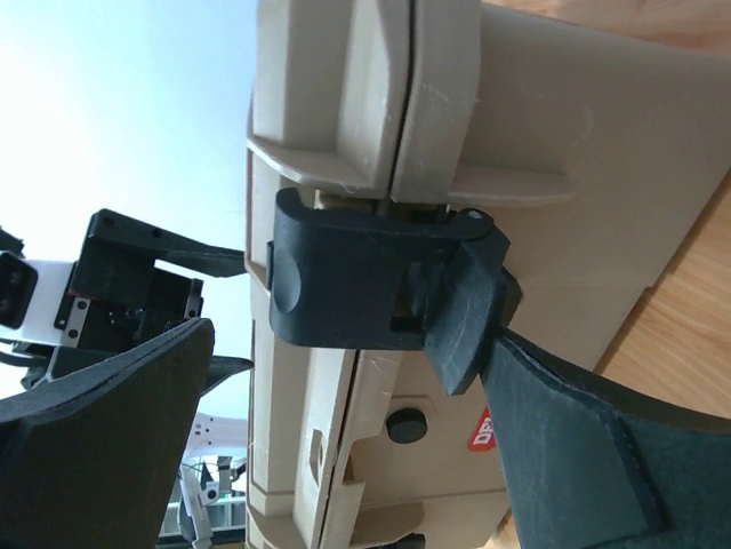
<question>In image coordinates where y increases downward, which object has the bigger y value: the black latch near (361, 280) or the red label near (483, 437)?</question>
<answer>the red label</answer>
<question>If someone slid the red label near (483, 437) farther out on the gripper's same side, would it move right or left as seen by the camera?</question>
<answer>right</answer>
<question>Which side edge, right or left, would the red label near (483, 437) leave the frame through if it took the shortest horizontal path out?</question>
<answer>right</answer>
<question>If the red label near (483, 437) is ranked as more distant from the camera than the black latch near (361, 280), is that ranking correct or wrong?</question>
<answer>correct</answer>
